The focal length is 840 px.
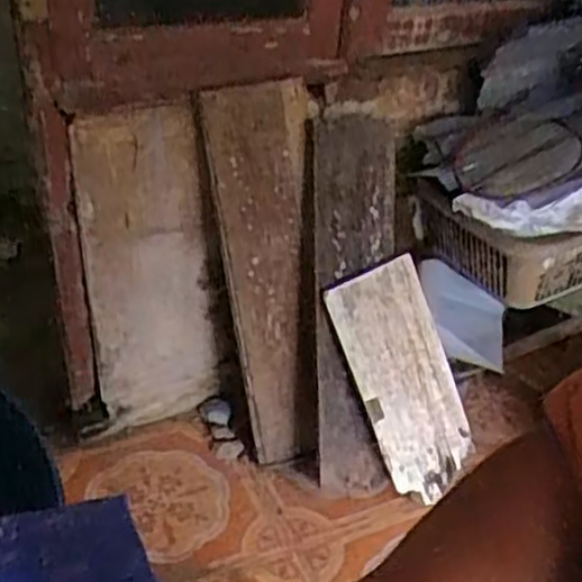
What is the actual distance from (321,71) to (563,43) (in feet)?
1.34

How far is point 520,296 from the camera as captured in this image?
156.0 centimetres

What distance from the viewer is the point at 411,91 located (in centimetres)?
155.5

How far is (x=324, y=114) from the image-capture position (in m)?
1.46

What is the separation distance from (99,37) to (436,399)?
0.88 m

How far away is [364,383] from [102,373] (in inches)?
20.55

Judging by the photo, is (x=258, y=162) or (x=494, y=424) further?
(x=494, y=424)

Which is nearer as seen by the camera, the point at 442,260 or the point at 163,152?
the point at 163,152

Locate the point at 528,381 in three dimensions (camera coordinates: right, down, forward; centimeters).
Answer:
(50.9, 19.4, 176.9)

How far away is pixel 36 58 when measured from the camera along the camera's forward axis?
4.489 feet

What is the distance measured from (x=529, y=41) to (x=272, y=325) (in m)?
0.68

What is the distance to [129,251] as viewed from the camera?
1.53 m

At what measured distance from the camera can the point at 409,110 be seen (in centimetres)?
156.6

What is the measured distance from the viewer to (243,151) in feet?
4.64

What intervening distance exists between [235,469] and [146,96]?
0.77 metres

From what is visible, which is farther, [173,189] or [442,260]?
[442,260]

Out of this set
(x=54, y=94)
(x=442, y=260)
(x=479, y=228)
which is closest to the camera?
(x=54, y=94)

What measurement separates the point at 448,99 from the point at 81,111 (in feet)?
2.30

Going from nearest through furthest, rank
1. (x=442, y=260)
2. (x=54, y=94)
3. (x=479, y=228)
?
1. (x=54, y=94)
2. (x=479, y=228)
3. (x=442, y=260)

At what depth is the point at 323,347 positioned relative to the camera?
1527mm

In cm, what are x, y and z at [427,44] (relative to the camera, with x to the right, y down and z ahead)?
(25.4, -45.8, 154.5)

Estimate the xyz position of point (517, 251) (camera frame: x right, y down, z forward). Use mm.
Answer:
(405, -71, 1482)

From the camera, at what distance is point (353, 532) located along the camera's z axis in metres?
1.59
